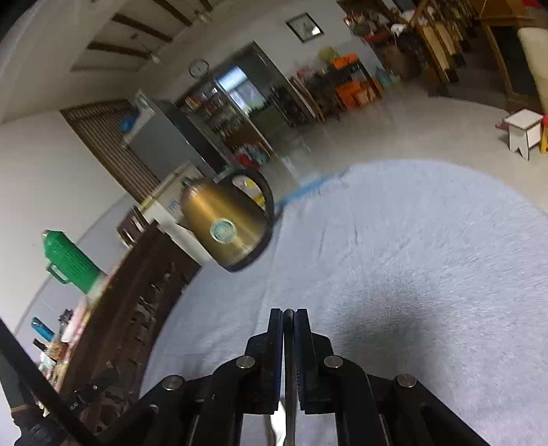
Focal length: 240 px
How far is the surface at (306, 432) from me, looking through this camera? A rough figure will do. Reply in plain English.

That's 18 centimeters.

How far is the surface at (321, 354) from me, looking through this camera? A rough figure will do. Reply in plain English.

That's 8 centimeters.

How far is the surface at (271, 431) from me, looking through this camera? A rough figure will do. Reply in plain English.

That's 20 centimeters.

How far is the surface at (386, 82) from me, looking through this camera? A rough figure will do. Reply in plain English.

That's 349 centimeters.

